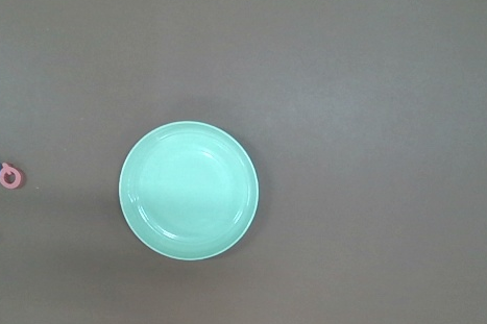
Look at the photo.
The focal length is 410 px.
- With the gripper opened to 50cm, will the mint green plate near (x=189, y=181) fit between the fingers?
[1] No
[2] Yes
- 2
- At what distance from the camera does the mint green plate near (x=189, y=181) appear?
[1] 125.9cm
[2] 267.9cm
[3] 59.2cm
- 3
